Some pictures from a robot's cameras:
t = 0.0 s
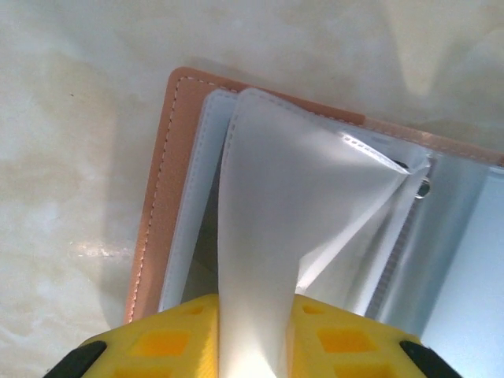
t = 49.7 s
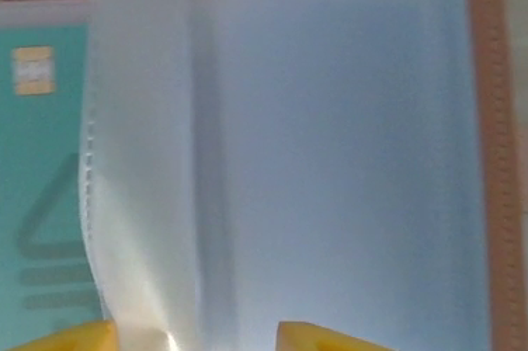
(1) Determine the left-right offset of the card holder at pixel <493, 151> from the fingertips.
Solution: 0.074 metres to the right.
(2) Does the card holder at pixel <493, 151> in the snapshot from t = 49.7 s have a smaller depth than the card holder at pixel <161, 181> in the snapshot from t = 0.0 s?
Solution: No.
